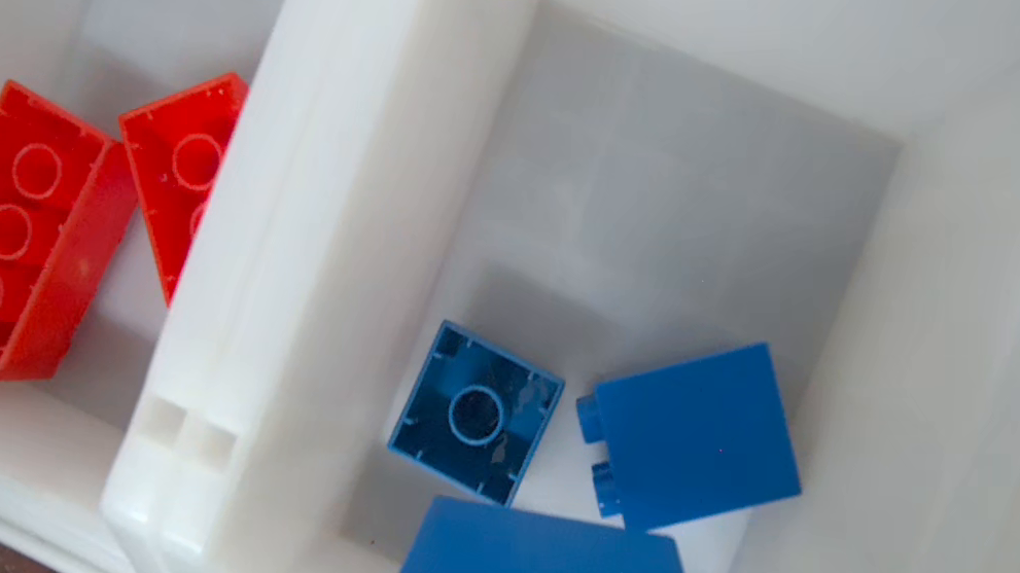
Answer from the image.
If the image were displayed upside down on a monitor, which of the blue brick at [690, 426] or the red lego at [38, 215] would a viewer see further up the screen?
A) the red lego B) the blue brick

B

If the image were mistakenly rotated 180 degrees, which side of centre would the blue brick at [690, 426] land on, right or left?
A) left B) right

A

If the aim is to nudge the blue brick at [690, 426] so it ends up nearer the red lego at [38, 215], should the gripper contact the blue brick at [690, 426] on its right or left side from the camera's perspective?
A) left B) right

B

